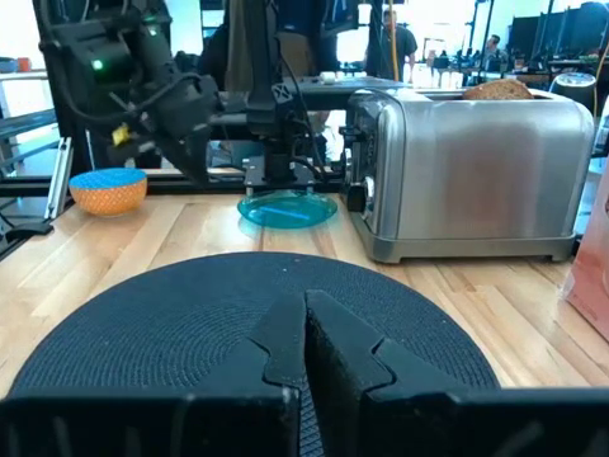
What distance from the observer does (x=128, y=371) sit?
317mm

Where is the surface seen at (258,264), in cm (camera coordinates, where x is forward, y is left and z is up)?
(49.4, 5.7, -4.4)

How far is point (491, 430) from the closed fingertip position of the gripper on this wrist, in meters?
0.075

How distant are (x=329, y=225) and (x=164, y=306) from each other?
295 mm

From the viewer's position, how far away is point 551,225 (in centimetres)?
50.9

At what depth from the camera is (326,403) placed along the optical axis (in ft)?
0.269

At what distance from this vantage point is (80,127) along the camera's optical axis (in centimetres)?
67.1

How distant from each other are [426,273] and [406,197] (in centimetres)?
9.4

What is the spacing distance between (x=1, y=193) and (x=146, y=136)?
0.455 metres

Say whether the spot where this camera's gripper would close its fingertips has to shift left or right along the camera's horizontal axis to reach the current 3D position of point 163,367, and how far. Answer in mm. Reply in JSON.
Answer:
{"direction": "left", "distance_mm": 116}

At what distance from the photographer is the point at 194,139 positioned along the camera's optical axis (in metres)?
0.483

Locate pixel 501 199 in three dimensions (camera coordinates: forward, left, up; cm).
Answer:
(49.2, -22.5, 3.3)

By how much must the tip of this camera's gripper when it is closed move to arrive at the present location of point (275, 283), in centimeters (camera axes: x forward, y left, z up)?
(34.5, 3.3, -4.2)

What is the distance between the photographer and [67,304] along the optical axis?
40.3 cm

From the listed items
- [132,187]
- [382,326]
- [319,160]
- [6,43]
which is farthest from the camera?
[6,43]

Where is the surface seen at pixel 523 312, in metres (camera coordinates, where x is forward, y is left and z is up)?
(0.429, -0.217, -0.085)

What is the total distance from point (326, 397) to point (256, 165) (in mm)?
711

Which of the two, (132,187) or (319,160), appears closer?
(132,187)

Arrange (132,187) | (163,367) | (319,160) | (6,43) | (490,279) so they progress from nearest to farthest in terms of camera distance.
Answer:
1. (163,367)
2. (490,279)
3. (132,187)
4. (319,160)
5. (6,43)

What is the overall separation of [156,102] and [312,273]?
0.855 feet

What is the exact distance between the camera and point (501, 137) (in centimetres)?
46.9

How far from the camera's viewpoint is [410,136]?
459 mm

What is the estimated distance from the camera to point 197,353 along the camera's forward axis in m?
0.341

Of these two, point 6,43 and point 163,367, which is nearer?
point 163,367

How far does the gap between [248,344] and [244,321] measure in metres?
0.327

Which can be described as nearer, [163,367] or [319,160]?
[163,367]

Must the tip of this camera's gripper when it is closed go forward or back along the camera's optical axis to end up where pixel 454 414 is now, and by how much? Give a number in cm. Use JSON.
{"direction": "back", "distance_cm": 7.1}
